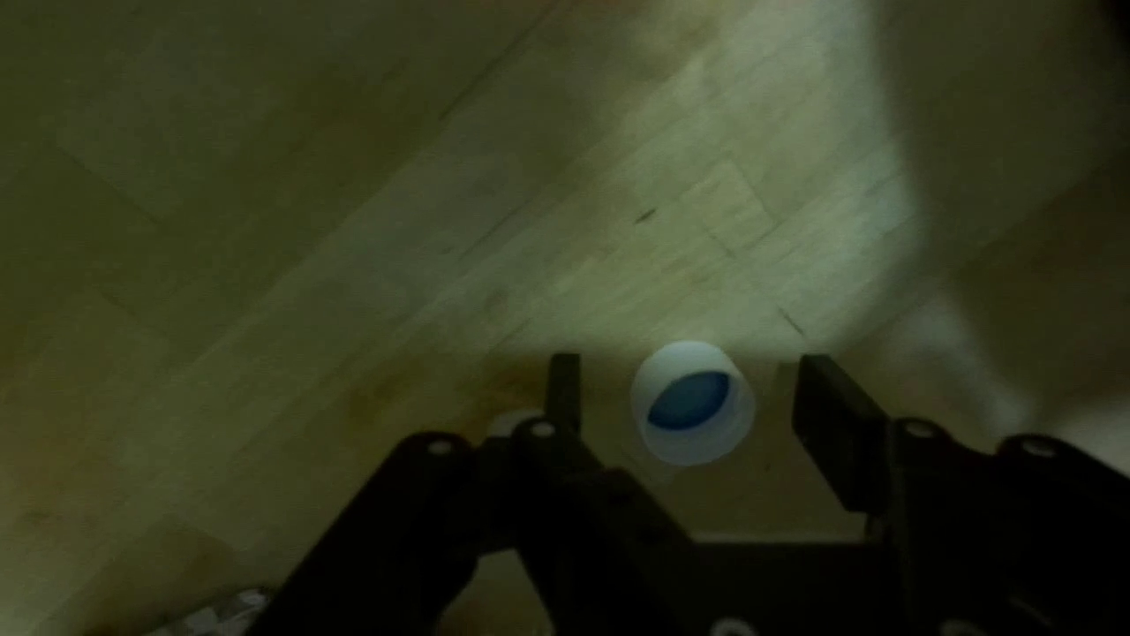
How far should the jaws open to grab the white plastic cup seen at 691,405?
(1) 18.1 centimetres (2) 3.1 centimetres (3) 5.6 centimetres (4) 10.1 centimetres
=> 2
